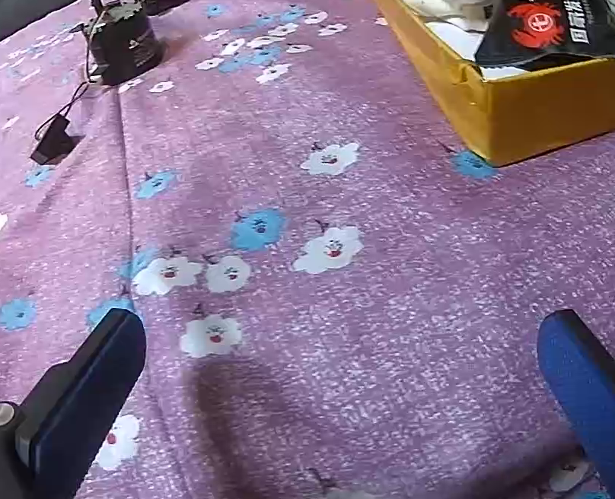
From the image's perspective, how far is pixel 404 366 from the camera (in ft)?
0.43

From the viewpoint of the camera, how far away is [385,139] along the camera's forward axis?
0.20 metres

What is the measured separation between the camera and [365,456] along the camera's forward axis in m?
0.12

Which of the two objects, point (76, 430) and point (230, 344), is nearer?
point (76, 430)

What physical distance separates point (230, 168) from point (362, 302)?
10.9cm

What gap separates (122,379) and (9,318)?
0.12 m

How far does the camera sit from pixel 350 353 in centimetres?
13.6

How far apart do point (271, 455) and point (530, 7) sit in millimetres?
195

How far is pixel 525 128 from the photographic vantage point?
0.534 feet

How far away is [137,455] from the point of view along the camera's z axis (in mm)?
129

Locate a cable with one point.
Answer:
[74,99]

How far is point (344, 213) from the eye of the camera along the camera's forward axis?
179 millimetres

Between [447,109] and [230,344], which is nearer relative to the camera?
[230,344]

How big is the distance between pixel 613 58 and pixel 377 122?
11.2cm

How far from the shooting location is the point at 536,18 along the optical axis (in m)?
0.16

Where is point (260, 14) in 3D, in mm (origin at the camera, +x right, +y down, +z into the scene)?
(-44, -205, 374)

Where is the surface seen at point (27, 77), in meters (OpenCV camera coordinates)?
(-0.332, -0.185, 0.449)

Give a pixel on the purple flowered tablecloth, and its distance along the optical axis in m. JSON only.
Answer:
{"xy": [307, 197], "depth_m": 0.191}

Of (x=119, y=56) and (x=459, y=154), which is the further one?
(x=119, y=56)
